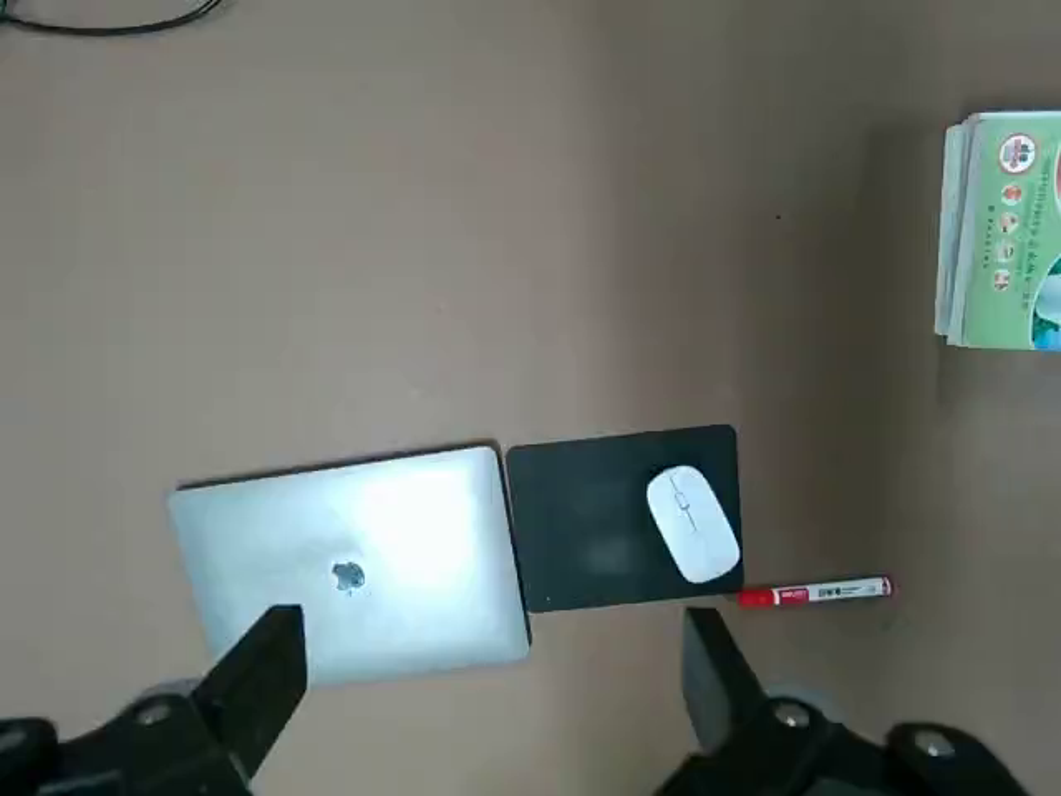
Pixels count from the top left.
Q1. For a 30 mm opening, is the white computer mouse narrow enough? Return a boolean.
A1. false

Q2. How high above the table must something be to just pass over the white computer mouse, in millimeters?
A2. 25 mm

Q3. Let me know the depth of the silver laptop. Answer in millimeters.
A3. 591 mm

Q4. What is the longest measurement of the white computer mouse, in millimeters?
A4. 110 mm

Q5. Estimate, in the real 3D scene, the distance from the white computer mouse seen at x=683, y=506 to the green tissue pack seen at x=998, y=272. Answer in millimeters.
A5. 316 mm

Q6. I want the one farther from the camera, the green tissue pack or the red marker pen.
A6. the red marker pen

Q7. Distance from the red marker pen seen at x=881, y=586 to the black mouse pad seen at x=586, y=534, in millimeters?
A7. 280 mm

